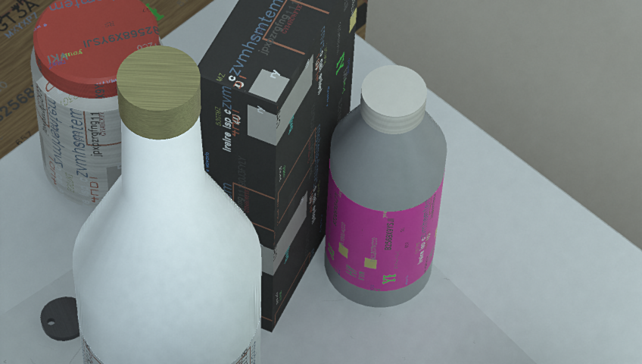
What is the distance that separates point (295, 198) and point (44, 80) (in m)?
0.138

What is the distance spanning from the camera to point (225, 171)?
3.177ft

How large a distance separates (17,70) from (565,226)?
1.315 meters

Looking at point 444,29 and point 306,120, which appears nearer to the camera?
point 306,120

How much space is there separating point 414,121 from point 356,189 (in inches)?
1.84

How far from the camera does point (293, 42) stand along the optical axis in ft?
3.060

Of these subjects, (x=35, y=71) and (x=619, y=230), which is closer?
(x=35, y=71)

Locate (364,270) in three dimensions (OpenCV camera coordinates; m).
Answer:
(0.021, 0.043, 1.047)

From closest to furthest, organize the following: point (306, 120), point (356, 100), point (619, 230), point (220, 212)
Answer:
1. point (220, 212)
2. point (306, 120)
3. point (356, 100)
4. point (619, 230)

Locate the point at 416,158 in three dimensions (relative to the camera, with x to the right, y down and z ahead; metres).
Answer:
(0.044, -0.011, 0.989)

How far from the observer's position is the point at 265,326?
3.473 feet

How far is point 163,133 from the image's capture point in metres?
0.771

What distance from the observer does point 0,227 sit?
109.4cm

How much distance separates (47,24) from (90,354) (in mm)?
215

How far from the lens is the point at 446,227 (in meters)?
1.102

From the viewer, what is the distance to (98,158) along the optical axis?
106.1 centimetres

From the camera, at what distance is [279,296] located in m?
1.049
